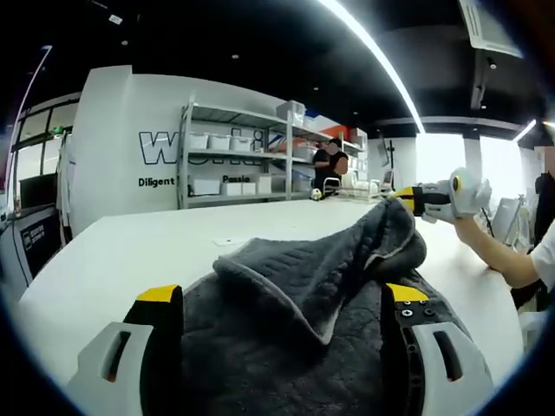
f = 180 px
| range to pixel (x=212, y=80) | 93.1 in |
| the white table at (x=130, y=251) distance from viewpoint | 11.7 in |
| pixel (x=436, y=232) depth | 17.9 in |
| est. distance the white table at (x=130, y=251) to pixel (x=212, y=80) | 123.6 in |
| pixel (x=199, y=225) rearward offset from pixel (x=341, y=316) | 15.8 in |
